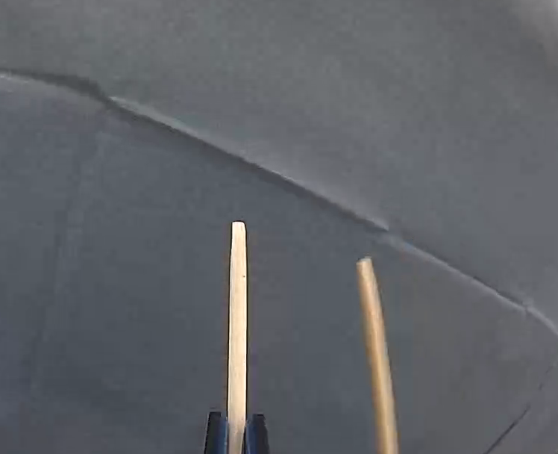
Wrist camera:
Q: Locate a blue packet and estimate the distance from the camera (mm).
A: I don't see the blue packet anywhere in the frame.
Q: What's the depth to point <280, 289>? Use a full sentence.
A: The camera is separated from point <280, 289> by 319 millimetres.
Q: the wooden chopstick seen at <238, 352> further than 50 millimetres from cam
(yes/no)
A: Yes
